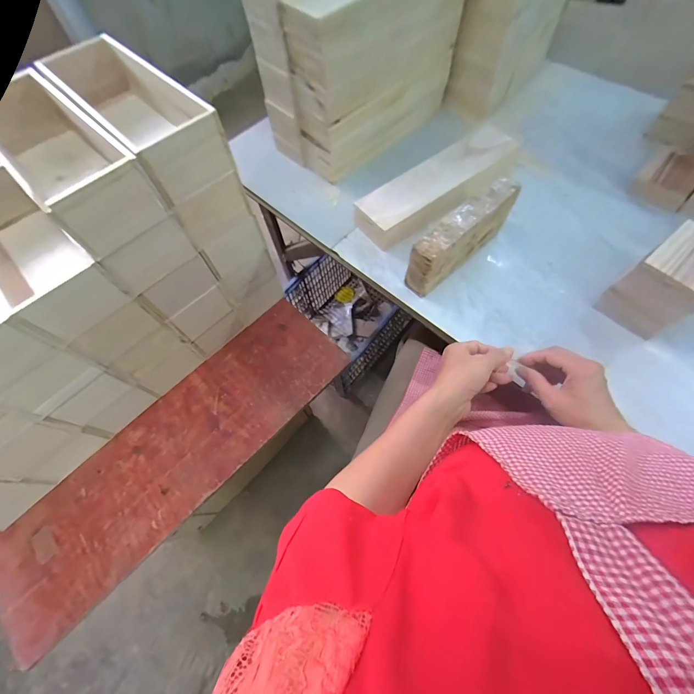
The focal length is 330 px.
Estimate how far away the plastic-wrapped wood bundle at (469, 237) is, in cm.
52.8
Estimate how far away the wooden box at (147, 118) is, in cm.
53.6
